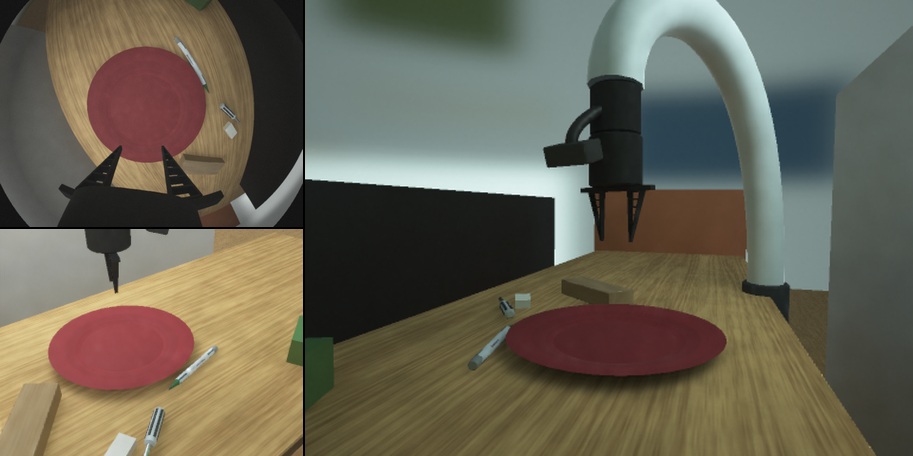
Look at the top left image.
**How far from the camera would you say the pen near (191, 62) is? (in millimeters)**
I'd say 180mm.

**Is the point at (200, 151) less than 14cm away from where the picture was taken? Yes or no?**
no

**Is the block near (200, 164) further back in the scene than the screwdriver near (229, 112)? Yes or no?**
yes

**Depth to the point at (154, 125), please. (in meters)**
0.226m or so.

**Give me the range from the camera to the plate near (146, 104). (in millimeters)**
About 212mm from the camera.

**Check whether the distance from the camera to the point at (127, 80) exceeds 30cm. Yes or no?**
no

